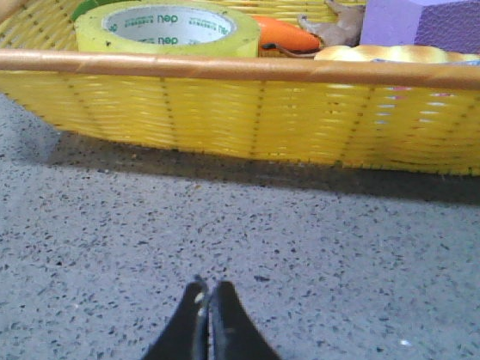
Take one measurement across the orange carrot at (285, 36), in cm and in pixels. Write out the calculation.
Real span ~ 2.0 cm
Edge pixels: (284, 47), (287, 23)
Span in pixels = sqrt((287 - 284)**2 + (47 - 23)**2) = 24 px
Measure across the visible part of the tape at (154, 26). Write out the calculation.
Real span ~ 10.9 cm
Edge pixels: (75, 23), (259, 30)
Span in pixels = sqrt((259 - 75)**2 + (30 - 23)**2) = 184 px
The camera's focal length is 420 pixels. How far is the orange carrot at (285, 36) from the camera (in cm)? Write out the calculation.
Distance from the camera = focal length * real span / span in pixels = 420 * 2.0 / 24 = 35.0 cm
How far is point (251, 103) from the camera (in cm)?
19.6
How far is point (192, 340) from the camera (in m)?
0.083
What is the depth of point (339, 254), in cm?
18.8
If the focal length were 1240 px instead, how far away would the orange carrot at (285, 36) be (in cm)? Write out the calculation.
Distance from the camera = focal length * real span / span in pixels = 1240 * 2.0 / 24 = 103.3 cm
